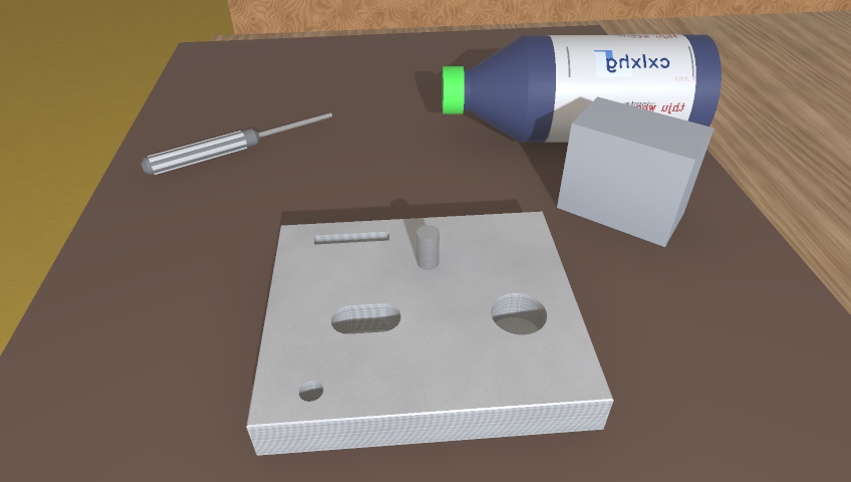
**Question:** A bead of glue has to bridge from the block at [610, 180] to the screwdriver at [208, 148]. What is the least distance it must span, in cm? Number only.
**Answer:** 17.3

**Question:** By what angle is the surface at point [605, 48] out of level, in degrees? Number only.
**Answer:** 17

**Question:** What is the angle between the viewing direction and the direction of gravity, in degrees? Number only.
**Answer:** 49

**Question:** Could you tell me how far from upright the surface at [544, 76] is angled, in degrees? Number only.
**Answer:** 39

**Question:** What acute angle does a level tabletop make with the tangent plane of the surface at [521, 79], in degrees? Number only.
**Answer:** 59

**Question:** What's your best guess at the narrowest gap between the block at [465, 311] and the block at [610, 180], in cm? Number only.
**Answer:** 3.2

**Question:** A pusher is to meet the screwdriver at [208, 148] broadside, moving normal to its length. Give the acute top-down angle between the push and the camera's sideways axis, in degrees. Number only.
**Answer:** 59

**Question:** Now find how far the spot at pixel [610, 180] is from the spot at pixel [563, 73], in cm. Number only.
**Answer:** 7.8

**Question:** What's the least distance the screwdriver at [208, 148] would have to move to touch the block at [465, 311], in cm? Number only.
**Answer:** 11.0

